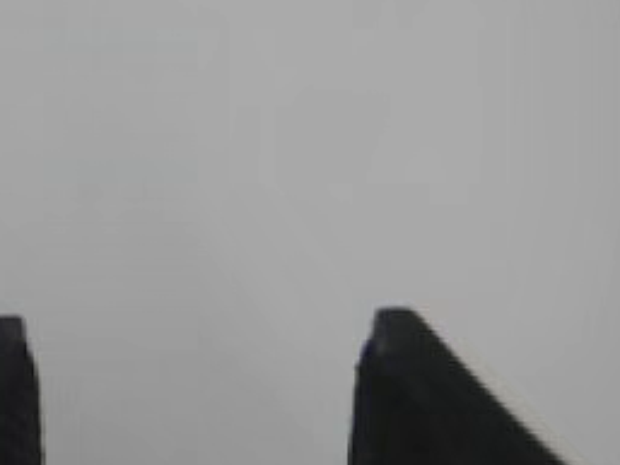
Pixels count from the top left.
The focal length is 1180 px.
* **the point at column 276, row 242 depth:** 15.8 inches
* **the point at column 10, row 377 depth:** 4.0 inches
* **the point at column 283, row 42 depth:** 16.2 inches
